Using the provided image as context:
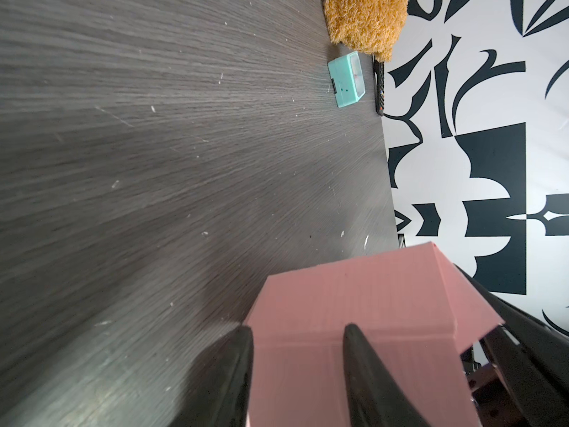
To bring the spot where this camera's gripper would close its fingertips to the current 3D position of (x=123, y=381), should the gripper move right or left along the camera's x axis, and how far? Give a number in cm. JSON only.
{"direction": "left", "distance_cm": 7.6}

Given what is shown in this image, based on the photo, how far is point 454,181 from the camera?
608 mm

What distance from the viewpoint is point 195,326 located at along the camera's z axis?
14.4cm

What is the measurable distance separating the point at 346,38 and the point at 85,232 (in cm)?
39.3

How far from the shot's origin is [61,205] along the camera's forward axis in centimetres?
9.9

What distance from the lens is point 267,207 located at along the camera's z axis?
203 mm

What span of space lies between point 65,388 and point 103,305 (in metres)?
0.03

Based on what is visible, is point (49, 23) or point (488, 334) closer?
point (49, 23)

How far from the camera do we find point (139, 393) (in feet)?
0.39

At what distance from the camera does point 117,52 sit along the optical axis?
116mm

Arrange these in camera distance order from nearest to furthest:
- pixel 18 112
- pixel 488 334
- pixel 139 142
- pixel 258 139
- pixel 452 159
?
pixel 18 112 < pixel 139 142 < pixel 488 334 < pixel 258 139 < pixel 452 159

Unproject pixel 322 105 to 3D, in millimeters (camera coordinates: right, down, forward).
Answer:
(50, -132, 304)

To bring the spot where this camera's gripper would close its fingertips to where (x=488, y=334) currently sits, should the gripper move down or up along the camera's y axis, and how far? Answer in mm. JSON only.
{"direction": "down", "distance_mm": 23}

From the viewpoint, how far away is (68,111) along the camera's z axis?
10.1 centimetres

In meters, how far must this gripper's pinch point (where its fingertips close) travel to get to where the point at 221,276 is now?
0.08

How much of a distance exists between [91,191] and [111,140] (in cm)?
2.4

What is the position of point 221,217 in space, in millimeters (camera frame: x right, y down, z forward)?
(-42, 2, 163)

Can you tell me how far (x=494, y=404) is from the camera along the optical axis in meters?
0.16

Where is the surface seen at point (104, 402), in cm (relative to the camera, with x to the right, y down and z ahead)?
(-7.6, 7.5, 10.9)

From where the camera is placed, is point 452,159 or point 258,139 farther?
point 452,159

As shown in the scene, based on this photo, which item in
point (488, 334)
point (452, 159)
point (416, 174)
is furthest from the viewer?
point (416, 174)

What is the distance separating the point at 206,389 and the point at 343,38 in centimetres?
41.3

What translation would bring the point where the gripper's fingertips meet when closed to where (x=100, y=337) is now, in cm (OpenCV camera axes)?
(-8.2, 0.2, 1.2)

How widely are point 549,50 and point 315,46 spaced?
0.54 metres

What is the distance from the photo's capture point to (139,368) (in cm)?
12.0

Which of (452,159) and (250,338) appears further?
(452,159)

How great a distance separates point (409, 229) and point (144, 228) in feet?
2.45
